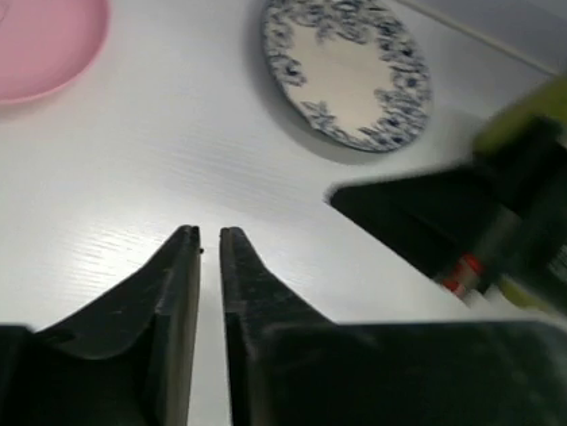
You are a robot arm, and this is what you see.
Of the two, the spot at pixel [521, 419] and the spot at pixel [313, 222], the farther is the spot at pixel [313, 222].
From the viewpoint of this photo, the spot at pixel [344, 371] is 33 mm away.
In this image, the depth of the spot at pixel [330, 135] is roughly 512 mm.
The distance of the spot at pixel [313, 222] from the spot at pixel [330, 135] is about 86 mm.
